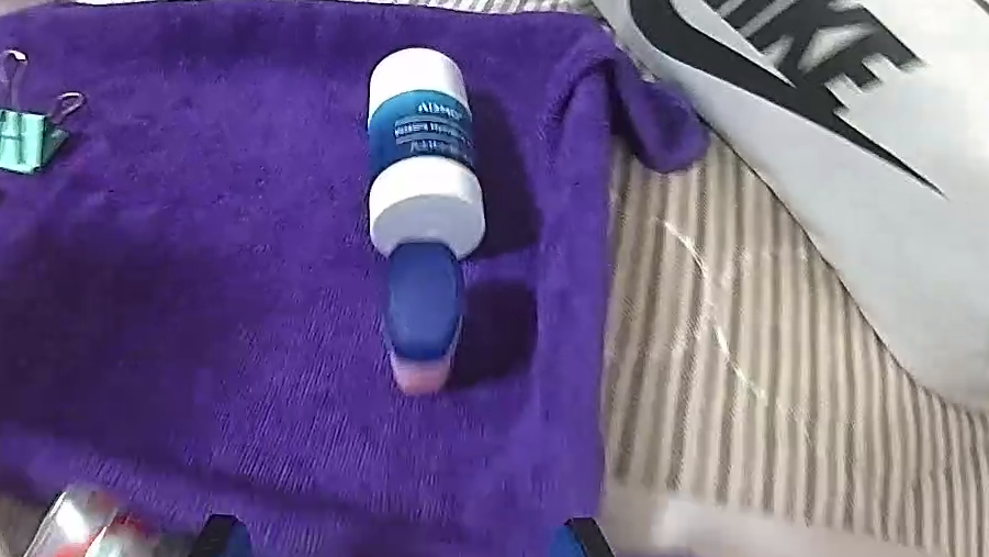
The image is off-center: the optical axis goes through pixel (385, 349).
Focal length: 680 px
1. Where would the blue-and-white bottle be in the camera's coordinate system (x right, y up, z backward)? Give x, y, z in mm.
6, 63, -199
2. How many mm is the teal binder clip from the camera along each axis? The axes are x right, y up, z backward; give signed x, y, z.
-170, 96, -250
